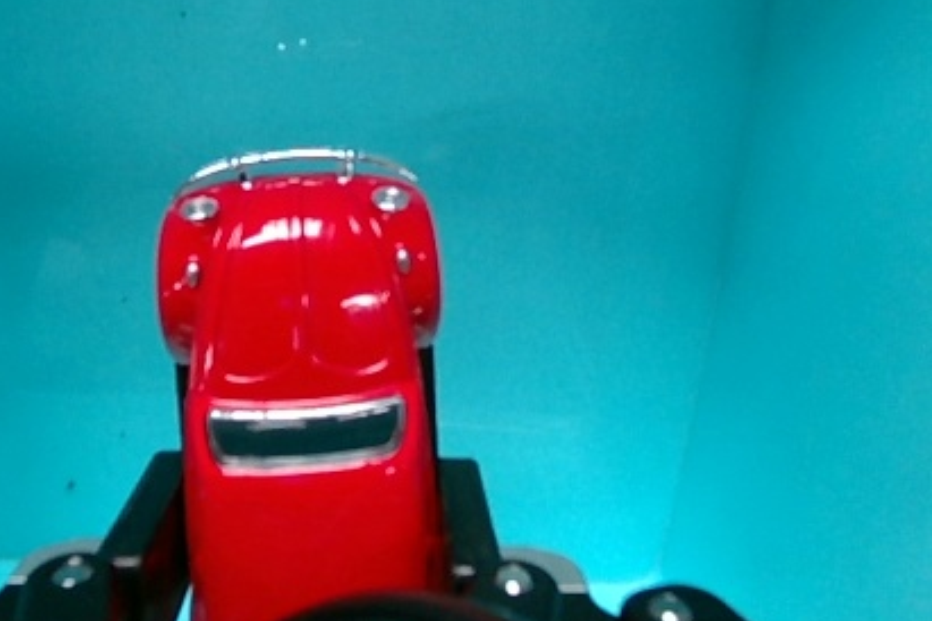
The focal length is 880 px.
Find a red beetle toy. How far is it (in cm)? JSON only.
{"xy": [307, 361], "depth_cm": 12.6}
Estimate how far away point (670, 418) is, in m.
0.234
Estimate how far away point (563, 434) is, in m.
0.235
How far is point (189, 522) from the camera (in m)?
0.125
